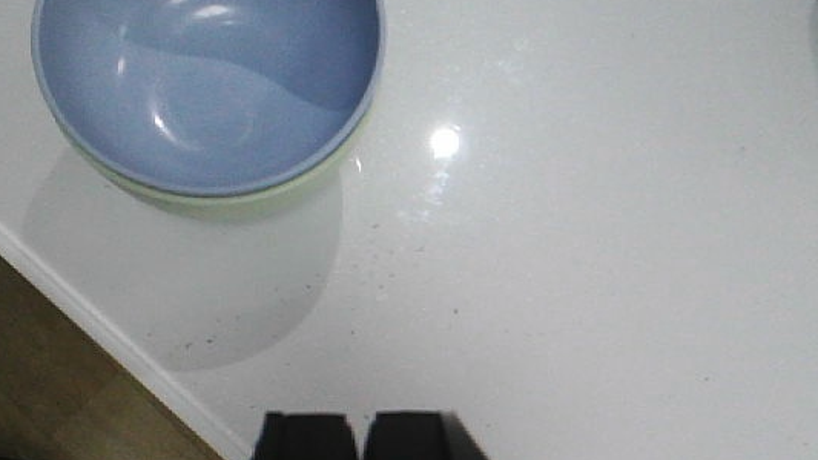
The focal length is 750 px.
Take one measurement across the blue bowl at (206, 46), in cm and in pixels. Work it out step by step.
Actual size ≈ 13.1 cm
Edge pixels: (32, 56), (379, 56)
Apparent size = 379 − 32 = 347 px
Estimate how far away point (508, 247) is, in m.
0.35
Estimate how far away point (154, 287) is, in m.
0.33
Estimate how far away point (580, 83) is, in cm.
38.4
